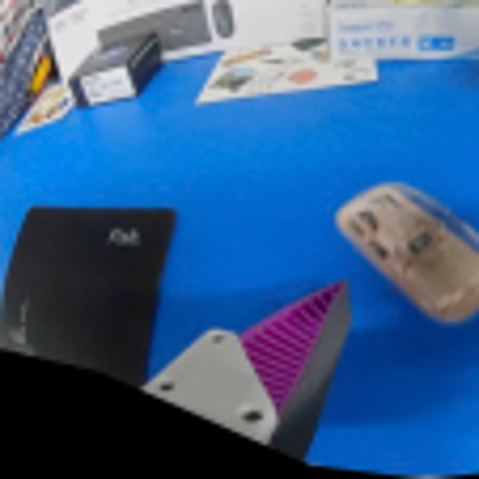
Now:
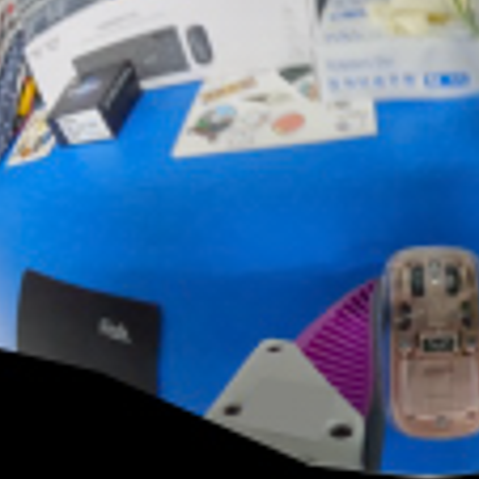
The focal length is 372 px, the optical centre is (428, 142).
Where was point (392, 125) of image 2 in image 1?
[390, 78]
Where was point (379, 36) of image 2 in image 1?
[381, 5]
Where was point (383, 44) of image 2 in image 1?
[385, 11]
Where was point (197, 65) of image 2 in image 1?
[219, 38]
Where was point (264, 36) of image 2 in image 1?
[282, 12]
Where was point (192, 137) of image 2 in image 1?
[214, 90]
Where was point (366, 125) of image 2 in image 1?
[369, 76]
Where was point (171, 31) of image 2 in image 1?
[199, 6]
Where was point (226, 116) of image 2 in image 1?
[245, 74]
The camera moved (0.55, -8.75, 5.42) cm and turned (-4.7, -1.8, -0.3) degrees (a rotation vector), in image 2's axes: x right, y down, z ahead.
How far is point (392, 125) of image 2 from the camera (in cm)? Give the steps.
In image 1: (390, 78)
Lens distortion: small
With the camera's turn undone = (390, 78) rotated by (4.7, 1.8, 0.3) degrees = (402, 46)
Parallax in y = 46 - 125 = -79 px
Pixels from centre = 46 - 142 = -96 px
Depth = (focal length * move down - pixels from centre * move ahead) / parallax = (372 * (-8.75) - (-96) * 5.42) / (-79) = (-3255 - (-520.32)) / (-79) = -2734.68 / (-79) = 34.6 cm
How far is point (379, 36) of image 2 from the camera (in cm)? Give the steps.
In image 1: (381, 5)
Lens distortion: too large to triangulate
Depth by eye: about 32.1 cm
